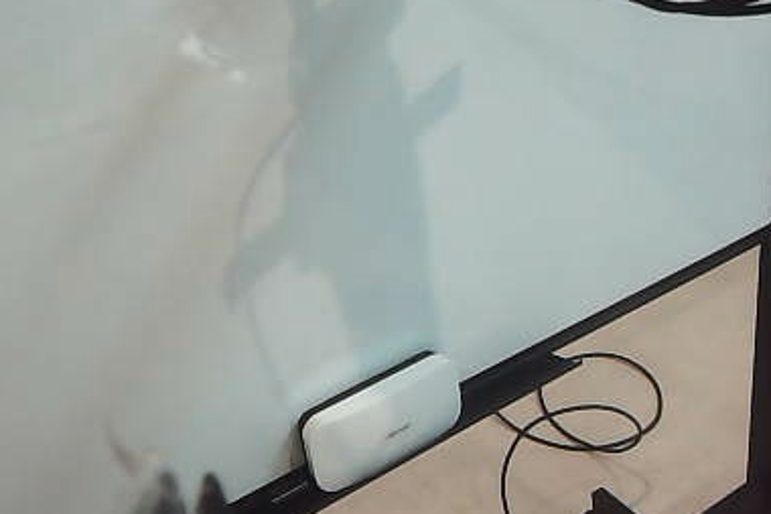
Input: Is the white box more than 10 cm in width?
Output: No
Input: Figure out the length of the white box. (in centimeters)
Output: 13.2 cm
